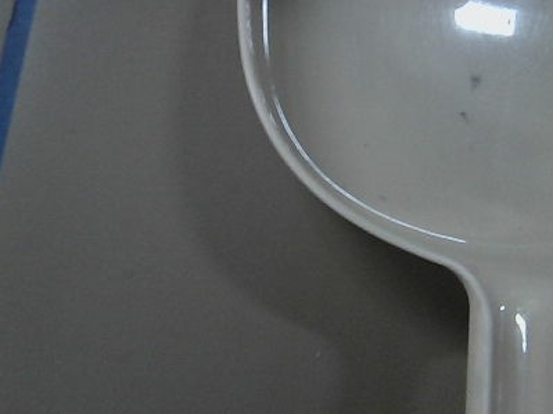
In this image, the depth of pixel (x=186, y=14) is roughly 0.28 m.
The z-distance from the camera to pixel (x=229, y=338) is 0.27 m.
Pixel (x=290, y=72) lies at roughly 0.28 m from the camera.
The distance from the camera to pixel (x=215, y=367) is 0.27 m.
